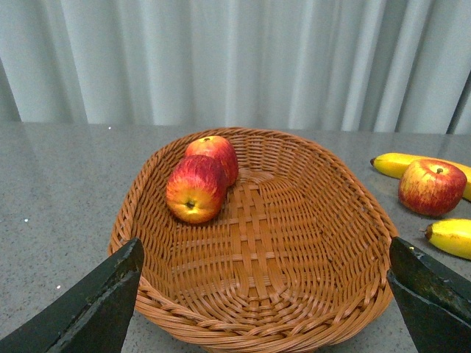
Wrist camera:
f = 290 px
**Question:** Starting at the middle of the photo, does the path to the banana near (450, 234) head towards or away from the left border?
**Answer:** away from

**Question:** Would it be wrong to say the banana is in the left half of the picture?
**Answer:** yes

